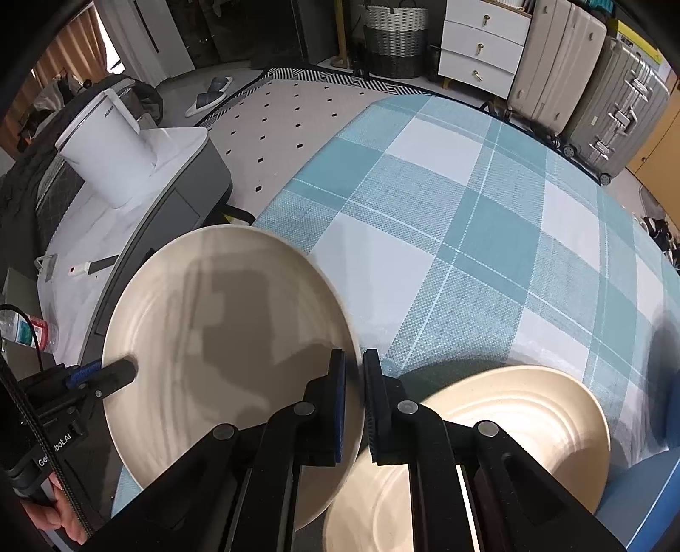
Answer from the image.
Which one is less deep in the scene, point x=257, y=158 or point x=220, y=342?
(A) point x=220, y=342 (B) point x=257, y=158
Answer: A
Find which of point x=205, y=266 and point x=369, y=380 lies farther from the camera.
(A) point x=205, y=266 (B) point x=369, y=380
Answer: A
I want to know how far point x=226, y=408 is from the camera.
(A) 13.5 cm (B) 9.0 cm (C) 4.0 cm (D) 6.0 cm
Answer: A
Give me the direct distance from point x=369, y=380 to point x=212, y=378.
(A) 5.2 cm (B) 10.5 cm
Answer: B
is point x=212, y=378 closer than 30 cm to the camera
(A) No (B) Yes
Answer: B
